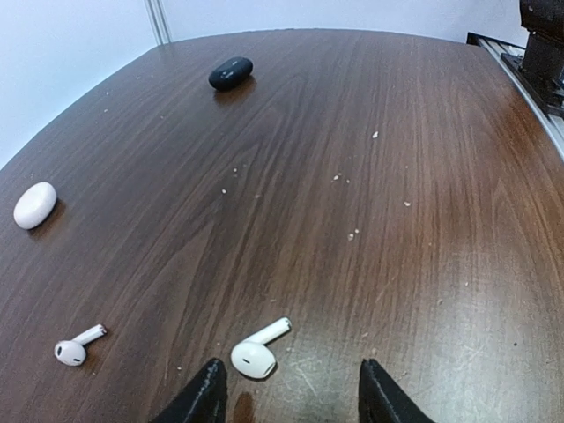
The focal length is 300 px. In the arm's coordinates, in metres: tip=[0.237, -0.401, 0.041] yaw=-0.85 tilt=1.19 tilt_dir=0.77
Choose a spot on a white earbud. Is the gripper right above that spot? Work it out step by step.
White earbud: pixel (253, 359)
Spot straight below the gripper: (300, 388)
Gap right in the image ≈ -0.018 m
Gap up in the image ≈ 0.009 m
Image right, in the arm's axes = (cos(yaw), sin(yaw)) = (cos(-0.85), sin(-0.85)) = (0.660, -0.751)
Image up, in the arm's axes = (-sin(yaw), cos(yaw)) = (0.751, 0.660)
Move = gap right * image right + gap up * image up = -0.018 * (0.660, -0.751) + 0.009 * (0.751, 0.660) = (-0.005, 0.019) m
New position = tip + move = (0.237, -0.401) + (-0.005, 0.019) = (0.232, -0.382) m
Length of the move = sqrt((-0.005)^2 + 0.019^2) = 0.01965 m
Lined up (within 0.02 m)? 0.01965 < 0.02, so yes
